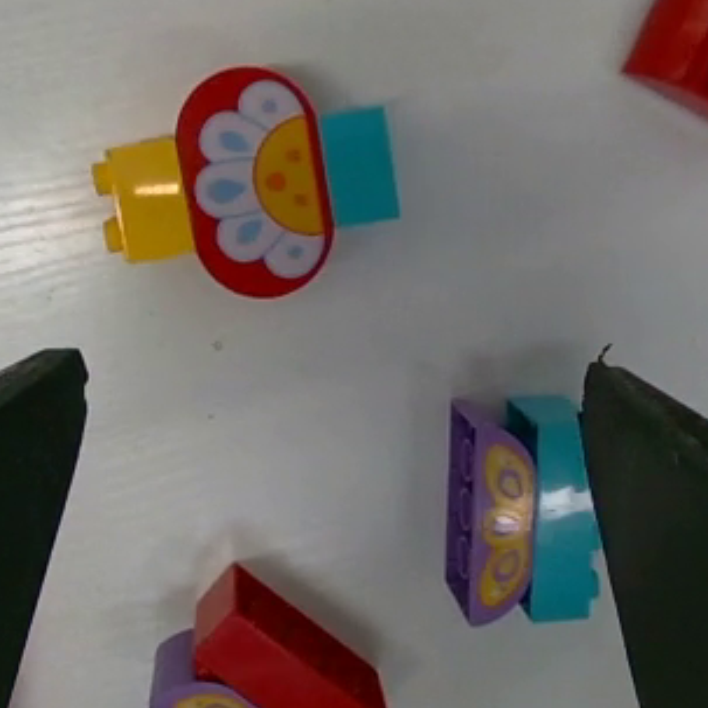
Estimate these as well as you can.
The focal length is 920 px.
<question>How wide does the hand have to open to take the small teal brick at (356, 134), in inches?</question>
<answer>0.7 in</answer>
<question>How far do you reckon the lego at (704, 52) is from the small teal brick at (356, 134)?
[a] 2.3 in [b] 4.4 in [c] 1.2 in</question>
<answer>b</answer>
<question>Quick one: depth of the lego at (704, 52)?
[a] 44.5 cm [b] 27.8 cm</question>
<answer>b</answer>
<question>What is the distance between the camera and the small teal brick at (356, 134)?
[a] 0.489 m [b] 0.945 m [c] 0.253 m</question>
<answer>c</answer>
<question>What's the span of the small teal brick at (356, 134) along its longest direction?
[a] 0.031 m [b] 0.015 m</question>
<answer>a</answer>
